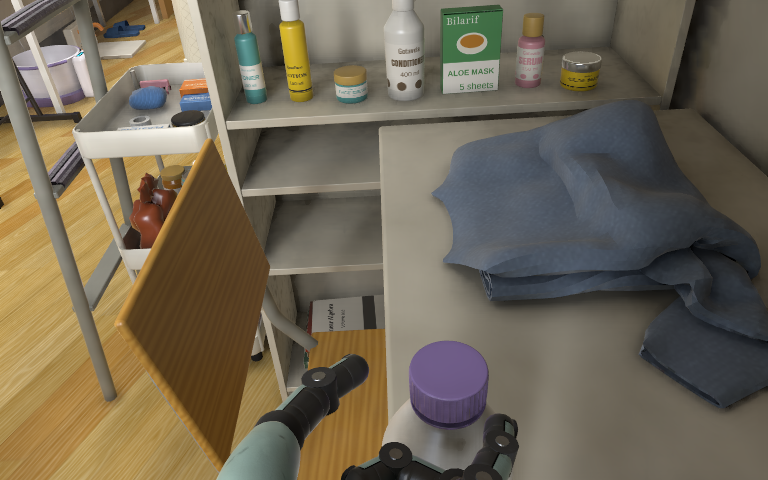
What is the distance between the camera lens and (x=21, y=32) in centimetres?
100.7

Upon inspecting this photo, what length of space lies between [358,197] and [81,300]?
65.9 centimetres

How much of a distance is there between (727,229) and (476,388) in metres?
0.431

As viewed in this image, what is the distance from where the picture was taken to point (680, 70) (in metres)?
1.052

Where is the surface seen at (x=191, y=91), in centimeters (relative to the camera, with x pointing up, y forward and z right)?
(35.8, 141.4, -46.3)

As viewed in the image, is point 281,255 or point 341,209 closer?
point 281,255

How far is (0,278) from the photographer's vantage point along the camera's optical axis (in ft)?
6.351

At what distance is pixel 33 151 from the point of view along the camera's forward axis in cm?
108.4

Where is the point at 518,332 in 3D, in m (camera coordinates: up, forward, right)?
(-0.093, 0.591, 0.135)

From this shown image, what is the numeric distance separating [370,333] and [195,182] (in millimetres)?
437

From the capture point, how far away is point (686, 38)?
1.026m

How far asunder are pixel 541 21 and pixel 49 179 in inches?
37.70

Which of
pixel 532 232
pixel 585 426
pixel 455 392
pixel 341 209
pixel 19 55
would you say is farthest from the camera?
pixel 19 55

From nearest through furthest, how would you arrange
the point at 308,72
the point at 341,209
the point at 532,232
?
the point at 532,232, the point at 308,72, the point at 341,209

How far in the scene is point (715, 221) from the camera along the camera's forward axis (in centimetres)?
58.8

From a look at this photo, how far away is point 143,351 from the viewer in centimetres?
54.5

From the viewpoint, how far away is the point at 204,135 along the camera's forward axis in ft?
3.867

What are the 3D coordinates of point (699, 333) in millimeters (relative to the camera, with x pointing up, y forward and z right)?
(-90, 566, 304)

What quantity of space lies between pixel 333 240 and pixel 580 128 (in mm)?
635

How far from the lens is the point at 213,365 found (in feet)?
2.224

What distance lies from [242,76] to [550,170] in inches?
22.33

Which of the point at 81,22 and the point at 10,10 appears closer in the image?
the point at 81,22

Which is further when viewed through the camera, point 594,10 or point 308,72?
point 594,10
